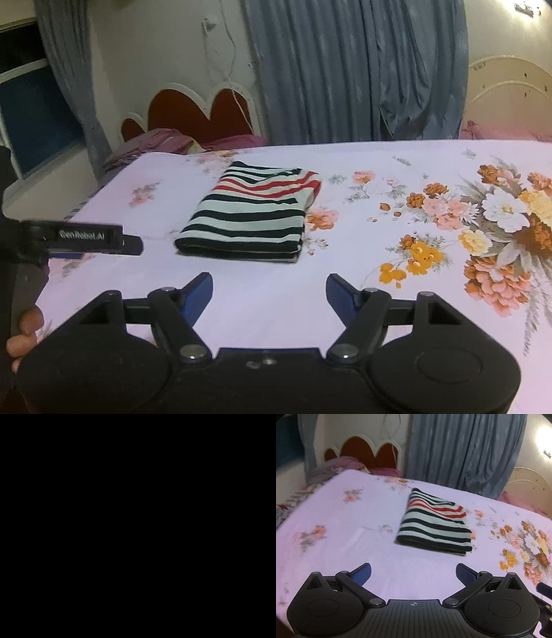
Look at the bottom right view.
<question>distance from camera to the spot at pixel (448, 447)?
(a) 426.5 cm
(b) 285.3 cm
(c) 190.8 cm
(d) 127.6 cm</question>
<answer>(d)</answer>
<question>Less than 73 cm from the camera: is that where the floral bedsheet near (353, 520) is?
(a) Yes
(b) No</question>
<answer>(a)</answer>
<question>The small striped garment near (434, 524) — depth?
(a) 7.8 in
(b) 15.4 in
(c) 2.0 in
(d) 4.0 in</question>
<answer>(b)</answer>
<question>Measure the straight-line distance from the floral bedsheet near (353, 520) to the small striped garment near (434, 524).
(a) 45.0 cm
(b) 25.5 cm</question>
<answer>(b)</answer>
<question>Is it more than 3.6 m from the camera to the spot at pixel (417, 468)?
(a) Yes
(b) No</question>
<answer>(b)</answer>
